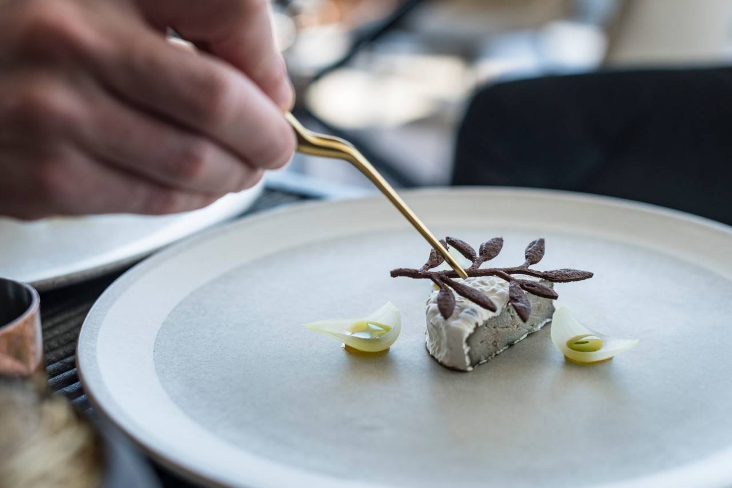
- Tell me which of the surface at [328, 243] and the surface at [204, 375] sits nearer to the lens.
- In the comparison between the surface at [328, 243] and the surface at [204, 375], the closer to the camera is the surface at [204, 375].
- Tell me which of the surface at [610, 417] and the surface at [532, 211] sits nearer to the lens.
- In the comparison between the surface at [610, 417] and the surface at [532, 211], the closer to the camera is the surface at [610, 417].
- What distance is the olive branch garnish at [501, 273] from the camera at, in cm?
- The camera is separated from the olive branch garnish at [501, 273] by 45.1 centimetres.
- How far is the pale garnish curl at [365, 329] from where the picture was taken, in cm?
- Seen from the camera, the pale garnish curl at [365, 329] lies at a depth of 43.0 centimetres.
